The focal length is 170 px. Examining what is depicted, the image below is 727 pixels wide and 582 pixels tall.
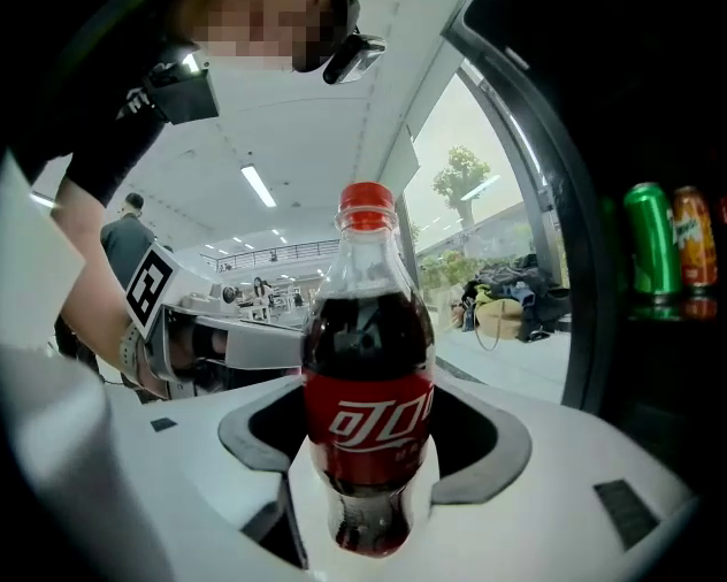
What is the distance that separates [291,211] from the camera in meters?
3.494

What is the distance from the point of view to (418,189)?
1.720 meters

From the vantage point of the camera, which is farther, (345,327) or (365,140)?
(365,140)

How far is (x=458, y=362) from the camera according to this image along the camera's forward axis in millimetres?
1038

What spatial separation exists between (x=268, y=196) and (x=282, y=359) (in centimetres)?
322.6

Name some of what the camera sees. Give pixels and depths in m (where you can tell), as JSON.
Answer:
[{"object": "orange can", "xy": [693, 251]}, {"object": "green can", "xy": [650, 244]}, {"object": "soda bottle", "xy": [369, 376], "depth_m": 0.067}]

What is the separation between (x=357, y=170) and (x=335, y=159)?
486 mm

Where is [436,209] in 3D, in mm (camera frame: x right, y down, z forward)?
(713, -799, 1538)

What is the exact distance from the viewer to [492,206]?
0.920 m

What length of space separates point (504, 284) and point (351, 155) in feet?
9.114

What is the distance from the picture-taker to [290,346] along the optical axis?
0.119 m

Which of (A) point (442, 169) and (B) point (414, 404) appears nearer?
(B) point (414, 404)

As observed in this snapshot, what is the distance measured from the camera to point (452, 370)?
1113 mm

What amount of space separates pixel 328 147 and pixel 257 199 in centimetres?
171.5

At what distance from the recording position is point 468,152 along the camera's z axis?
37.76 inches

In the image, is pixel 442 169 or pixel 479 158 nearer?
pixel 479 158

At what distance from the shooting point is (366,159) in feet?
7.542

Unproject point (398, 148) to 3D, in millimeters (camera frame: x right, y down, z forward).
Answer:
(408, -1704, 1720)
